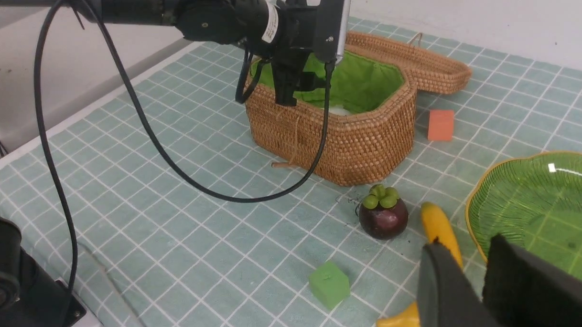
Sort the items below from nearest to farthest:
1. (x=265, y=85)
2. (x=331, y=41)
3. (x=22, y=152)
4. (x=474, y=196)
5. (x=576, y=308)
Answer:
(x=576, y=308), (x=331, y=41), (x=474, y=196), (x=265, y=85), (x=22, y=152)

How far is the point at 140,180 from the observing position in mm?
740

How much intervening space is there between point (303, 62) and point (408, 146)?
0.24 metres

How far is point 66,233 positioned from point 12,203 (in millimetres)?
157

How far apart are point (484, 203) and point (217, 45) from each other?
2.414ft

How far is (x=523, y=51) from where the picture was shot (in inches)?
32.52

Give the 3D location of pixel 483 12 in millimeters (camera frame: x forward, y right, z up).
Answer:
(839, 371, 292)

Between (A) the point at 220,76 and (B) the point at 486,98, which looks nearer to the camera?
(B) the point at 486,98

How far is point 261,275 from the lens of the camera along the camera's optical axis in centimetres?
56.3

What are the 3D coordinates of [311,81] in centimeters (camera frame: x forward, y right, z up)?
(54.2, 2.5, 10.3)

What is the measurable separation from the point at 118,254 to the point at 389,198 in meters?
0.39

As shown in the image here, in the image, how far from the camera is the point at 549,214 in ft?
1.84

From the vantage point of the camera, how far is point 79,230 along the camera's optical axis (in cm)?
67.7

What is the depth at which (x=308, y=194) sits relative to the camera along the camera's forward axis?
2.149 ft

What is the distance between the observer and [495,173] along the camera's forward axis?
1.894ft

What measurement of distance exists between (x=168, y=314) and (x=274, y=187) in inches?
9.41

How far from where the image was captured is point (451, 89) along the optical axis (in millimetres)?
693

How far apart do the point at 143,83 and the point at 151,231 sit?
17.71 inches

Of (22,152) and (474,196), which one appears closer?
(474,196)

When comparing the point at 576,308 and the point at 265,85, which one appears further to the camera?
the point at 265,85

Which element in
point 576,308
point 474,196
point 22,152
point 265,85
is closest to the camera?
point 576,308

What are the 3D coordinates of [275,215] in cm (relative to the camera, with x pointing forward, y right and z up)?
(63.5, -2.2, -7.6)

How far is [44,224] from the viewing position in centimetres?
70.2
